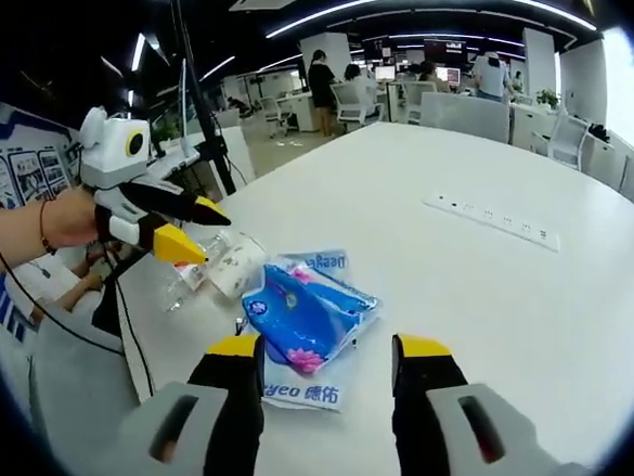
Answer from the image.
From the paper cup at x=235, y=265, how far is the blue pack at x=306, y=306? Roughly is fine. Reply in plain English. ~11 cm
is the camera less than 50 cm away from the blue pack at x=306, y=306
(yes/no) yes
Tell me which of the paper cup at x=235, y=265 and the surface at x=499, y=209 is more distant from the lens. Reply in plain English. My answer is the surface at x=499, y=209.
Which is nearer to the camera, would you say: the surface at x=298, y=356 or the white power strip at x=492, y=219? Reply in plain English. The surface at x=298, y=356, I think.
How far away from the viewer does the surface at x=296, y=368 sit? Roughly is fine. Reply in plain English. Its depth is about 19 cm.
